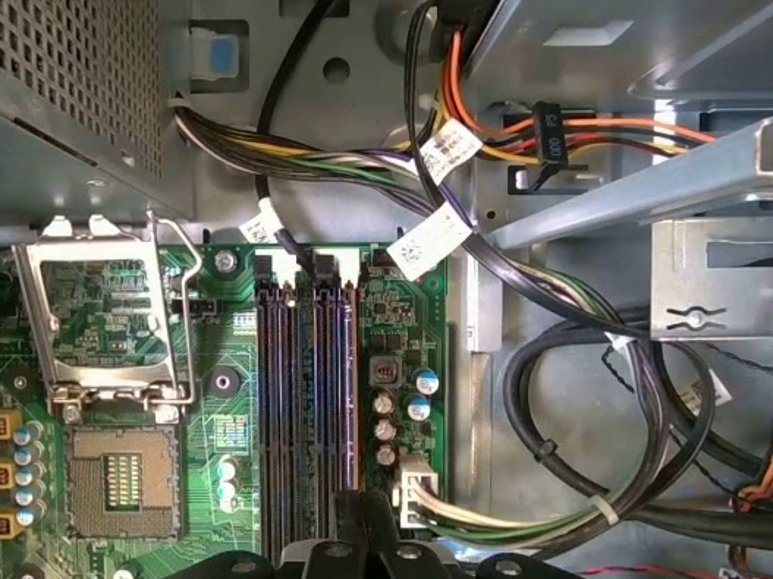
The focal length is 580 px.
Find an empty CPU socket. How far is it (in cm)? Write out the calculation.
Location: (122, 478)
Opposite edges: (71, 482), (176, 482)
Size in pixels = 176 - 71 = 105 px
Real size ≈ 3.9 cm
Depth = focal length · real size / size in pixels = 580 · 3.9 / 105 = 21.5 cm
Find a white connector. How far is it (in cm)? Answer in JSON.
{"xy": [415, 491], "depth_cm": 18.6}
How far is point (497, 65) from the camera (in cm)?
16.5
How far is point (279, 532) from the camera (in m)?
0.207
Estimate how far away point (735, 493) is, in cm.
20.7
